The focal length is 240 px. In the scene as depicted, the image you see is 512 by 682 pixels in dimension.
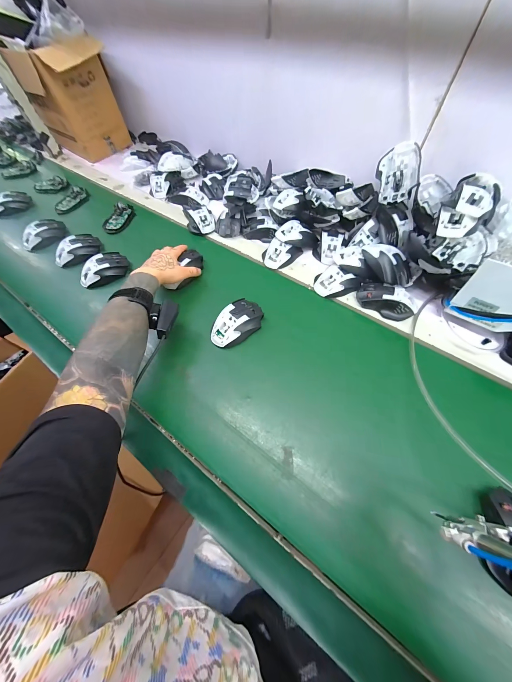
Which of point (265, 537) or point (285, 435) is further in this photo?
point (285, 435)

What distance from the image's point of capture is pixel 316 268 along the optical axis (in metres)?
0.56

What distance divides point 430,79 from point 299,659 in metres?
0.90

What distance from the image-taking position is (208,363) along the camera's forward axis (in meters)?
0.47

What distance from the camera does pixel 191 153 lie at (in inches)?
33.44

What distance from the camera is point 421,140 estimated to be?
46.1 cm

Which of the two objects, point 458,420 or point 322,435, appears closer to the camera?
point 322,435

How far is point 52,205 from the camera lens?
29.82 inches

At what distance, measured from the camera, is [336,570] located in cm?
30.9

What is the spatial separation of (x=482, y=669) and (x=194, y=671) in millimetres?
330

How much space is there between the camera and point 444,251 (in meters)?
0.39

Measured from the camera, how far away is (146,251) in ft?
1.97

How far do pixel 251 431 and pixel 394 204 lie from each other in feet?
1.69

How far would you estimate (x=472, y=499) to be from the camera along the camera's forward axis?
33.3 cm

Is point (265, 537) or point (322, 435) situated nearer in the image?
point (265, 537)

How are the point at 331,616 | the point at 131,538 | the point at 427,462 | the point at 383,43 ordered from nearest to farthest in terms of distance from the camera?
the point at 331,616 → the point at 427,462 → the point at 383,43 → the point at 131,538

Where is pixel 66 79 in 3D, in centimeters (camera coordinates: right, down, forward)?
(-54.7, -75.7, 69.9)

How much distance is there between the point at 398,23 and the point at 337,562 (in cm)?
80.5

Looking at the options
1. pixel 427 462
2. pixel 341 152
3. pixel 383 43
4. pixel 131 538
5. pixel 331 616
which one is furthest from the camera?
pixel 341 152

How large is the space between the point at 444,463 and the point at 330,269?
0.39 m

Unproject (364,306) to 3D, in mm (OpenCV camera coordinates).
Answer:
(220, -71, 491)

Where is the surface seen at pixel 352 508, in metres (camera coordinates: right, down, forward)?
(0.138, 0.240, 0.346)

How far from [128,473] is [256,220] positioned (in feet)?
2.08
